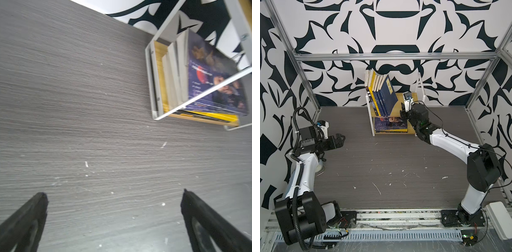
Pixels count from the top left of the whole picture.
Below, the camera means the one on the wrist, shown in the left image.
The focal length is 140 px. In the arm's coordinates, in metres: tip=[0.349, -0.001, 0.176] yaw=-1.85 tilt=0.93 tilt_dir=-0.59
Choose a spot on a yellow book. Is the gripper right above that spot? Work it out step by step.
Yellow book: pixel (228, 118)
Going straight down, the gripper lands at: (75, 191)
Gap right in the image ≈ 0.367 m
Gap up in the image ≈ 0.158 m
Image right, in the arm's axes = (cos(yaw), sin(yaw)) = (cos(-1.85), sin(-1.85)) = (-0.276, -0.961)
Image up, in the arm's axes = (-sin(yaw), cos(yaw)) = (0.961, -0.276)
Move = gap right * image right + gap up * image up = 0.367 * (-0.276, -0.961) + 0.158 * (0.961, -0.276) = (0.051, -0.396) m
Target = tip + move = (0.349, -0.001) + (0.051, -0.396) = (0.400, -0.397) m
Distance to move = sqrt(0.051^2 + (-0.396)^2) = 0.399 m
Lined up (within 0.02 m)? 0.399 >= 0.02, so no
